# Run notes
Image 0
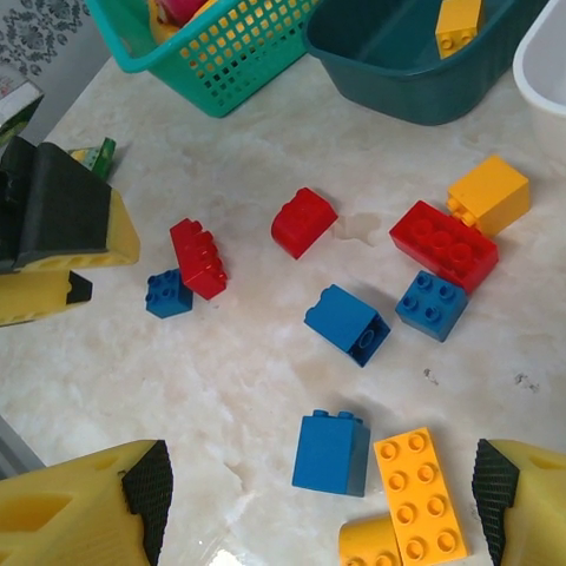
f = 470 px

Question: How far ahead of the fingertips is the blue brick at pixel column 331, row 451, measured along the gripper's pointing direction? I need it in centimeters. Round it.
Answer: 12 centimeters

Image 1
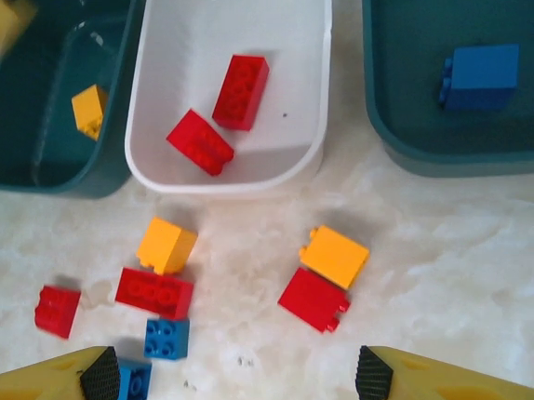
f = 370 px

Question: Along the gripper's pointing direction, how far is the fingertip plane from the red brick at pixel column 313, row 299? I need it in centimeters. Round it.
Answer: 14 centimeters

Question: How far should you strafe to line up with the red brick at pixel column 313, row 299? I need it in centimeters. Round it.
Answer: Right by 5 centimeters

